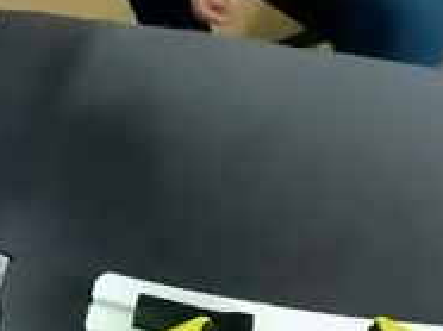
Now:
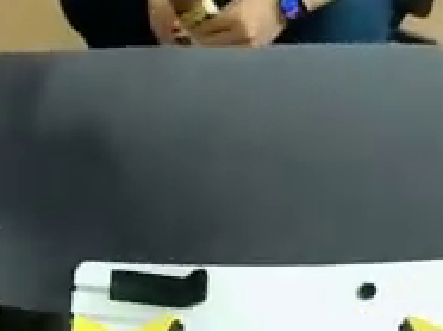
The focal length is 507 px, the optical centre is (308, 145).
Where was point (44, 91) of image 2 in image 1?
[80, 64]
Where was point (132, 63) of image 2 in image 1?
[181, 47]
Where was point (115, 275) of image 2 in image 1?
[141, 298]
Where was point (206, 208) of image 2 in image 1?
[248, 230]
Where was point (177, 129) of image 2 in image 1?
[227, 134]
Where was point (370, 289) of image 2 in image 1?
out of view
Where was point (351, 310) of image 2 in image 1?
out of view
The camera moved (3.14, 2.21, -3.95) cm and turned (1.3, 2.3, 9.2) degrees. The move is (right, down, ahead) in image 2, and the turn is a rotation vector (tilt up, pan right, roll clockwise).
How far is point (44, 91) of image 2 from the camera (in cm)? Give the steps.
In image 1: (80, 64)
Lens distortion: too large to triangulate
Depth by eye ≈ 39.3 cm
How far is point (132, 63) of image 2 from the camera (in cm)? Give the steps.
In image 1: (181, 47)
Lens distortion: too large to triangulate
Depth by eye ≈ 40.6 cm
